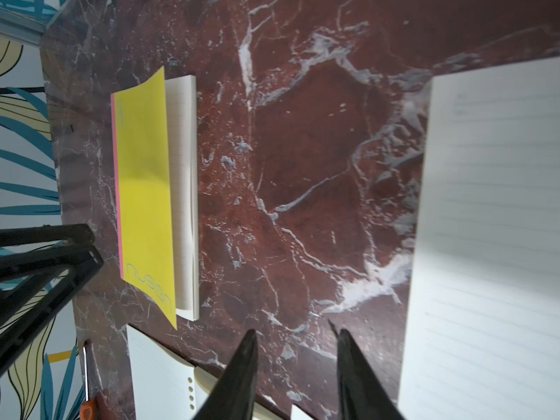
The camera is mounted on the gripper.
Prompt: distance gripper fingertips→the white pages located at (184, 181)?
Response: About 0.180 m.

